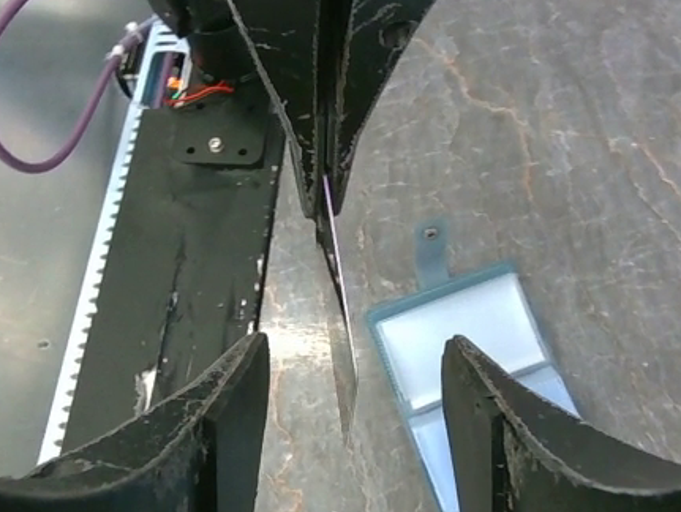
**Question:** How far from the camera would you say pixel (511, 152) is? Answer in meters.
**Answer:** 0.453 meters.

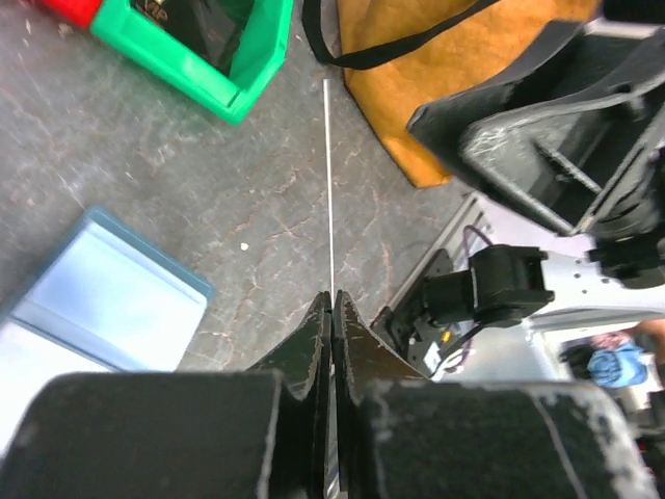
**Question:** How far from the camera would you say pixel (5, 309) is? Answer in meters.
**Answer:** 0.227 meters.

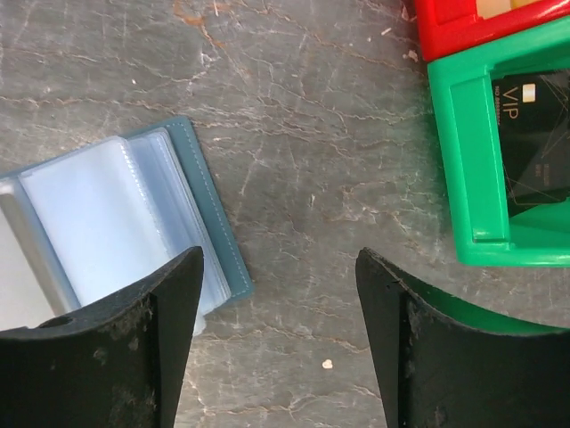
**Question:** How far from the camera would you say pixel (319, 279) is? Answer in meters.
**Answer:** 0.215 meters.

